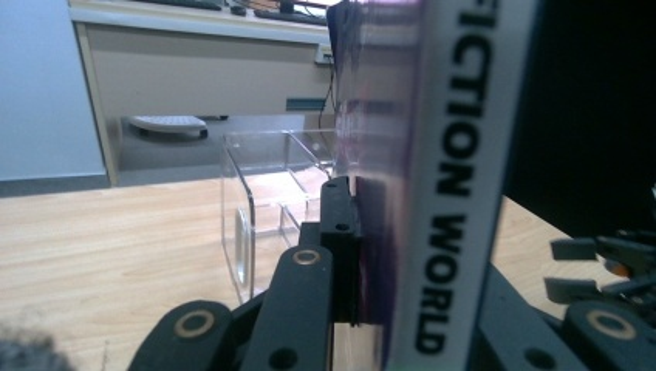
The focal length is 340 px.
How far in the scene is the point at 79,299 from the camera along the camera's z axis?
32.2cm

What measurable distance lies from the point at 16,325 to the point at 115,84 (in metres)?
1.271

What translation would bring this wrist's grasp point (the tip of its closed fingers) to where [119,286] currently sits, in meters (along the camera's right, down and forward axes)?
(-0.223, 0.096, 0.228)

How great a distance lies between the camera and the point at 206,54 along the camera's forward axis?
1.384 metres

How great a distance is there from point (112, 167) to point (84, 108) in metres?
0.275

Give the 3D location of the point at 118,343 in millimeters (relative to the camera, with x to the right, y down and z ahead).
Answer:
(-183, 138, 291)

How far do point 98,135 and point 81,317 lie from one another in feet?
4.283

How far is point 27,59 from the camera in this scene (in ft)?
3.702

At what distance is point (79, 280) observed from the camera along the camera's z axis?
1.114 ft

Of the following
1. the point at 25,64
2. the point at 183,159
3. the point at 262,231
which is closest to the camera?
the point at 262,231

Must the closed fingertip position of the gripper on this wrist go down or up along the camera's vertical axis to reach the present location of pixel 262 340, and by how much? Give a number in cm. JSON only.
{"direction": "down", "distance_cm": 1.7}

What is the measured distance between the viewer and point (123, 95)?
1.339m

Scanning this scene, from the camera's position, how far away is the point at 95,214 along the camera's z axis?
429mm

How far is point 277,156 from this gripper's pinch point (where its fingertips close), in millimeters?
300

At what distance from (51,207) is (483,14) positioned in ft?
1.766

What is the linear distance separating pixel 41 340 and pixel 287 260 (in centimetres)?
33.5

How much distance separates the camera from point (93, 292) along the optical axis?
329 millimetres

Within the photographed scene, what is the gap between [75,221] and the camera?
412 mm

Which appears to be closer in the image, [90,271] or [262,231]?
[90,271]

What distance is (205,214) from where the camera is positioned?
1.522 feet

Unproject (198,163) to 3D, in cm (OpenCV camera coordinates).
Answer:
(-68.2, -11.9, 176.5)

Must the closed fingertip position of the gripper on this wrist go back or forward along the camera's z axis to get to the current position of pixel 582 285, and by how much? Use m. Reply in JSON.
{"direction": "forward", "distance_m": 0.182}

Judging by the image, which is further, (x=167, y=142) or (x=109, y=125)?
(x=167, y=142)

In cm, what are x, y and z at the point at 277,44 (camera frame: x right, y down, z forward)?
(-22.3, -62.5, 147.7)

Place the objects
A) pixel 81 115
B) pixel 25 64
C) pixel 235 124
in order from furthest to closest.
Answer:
pixel 235 124
pixel 81 115
pixel 25 64

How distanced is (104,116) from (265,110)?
0.668 meters
